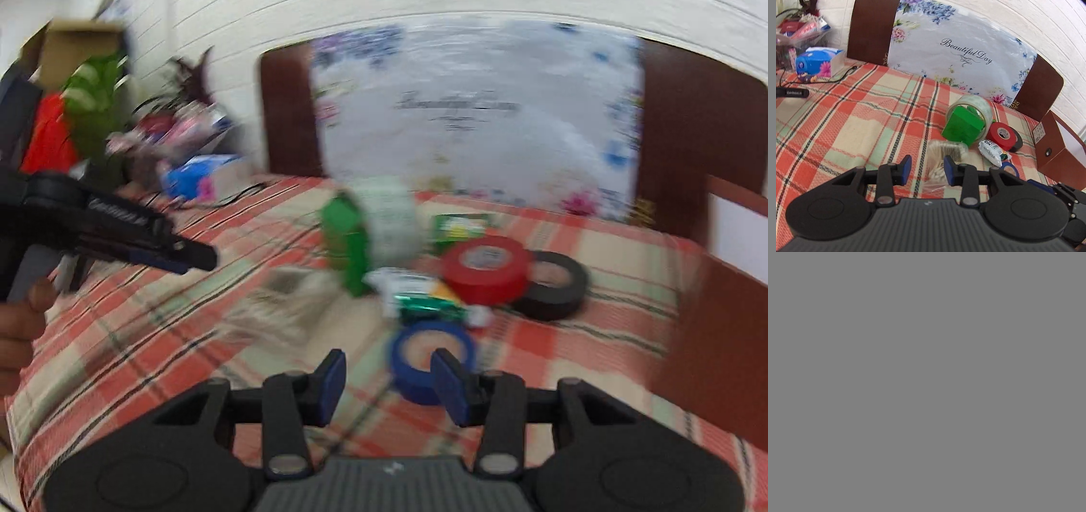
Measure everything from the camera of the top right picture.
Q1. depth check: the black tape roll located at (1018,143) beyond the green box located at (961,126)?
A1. Yes

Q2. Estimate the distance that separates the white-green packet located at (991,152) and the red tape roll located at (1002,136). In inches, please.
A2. About 2.9 inches

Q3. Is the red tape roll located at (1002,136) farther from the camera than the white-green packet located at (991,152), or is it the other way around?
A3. The red tape roll

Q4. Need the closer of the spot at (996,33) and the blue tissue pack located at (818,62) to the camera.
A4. The blue tissue pack located at (818,62)

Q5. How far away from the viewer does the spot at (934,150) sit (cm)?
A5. About 22.3 centimetres

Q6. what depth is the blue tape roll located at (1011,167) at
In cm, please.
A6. About 24.2 centimetres

